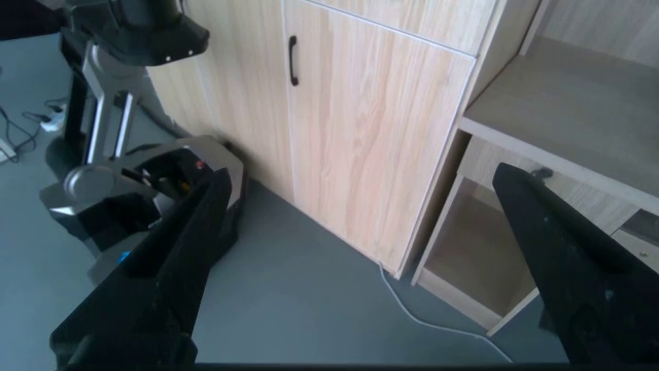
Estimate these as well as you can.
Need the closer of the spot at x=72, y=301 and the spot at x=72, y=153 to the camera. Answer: Looks like the spot at x=72, y=153.
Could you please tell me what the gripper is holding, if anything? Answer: Nothing; it's empty.
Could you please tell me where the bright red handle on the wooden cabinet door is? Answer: The handle on the wooden cabinet door is actually dark, not bright red, and it's near the top of the photo, left of centre.
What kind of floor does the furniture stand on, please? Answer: The furniture stands on a plain, smooth grey floor.
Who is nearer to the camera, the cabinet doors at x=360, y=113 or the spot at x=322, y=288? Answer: It's the cabinet doors at x=360, y=113.
